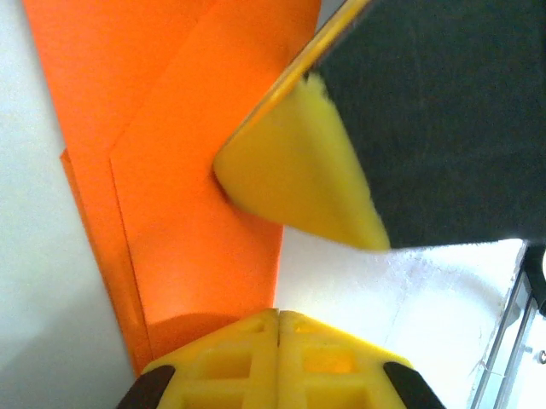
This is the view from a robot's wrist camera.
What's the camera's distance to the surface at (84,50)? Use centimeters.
The camera is 6.6 cm from the surface at (84,50).

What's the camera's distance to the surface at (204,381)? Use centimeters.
The camera is 5.9 cm from the surface at (204,381).

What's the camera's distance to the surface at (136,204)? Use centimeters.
The camera is 7.2 cm from the surface at (136,204).

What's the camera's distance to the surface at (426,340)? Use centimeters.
The camera is 15.1 cm from the surface at (426,340).

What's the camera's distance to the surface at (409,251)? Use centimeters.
The camera is 13.9 cm from the surface at (409,251).

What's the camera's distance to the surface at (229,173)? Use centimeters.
The camera is 7.8 cm from the surface at (229,173).

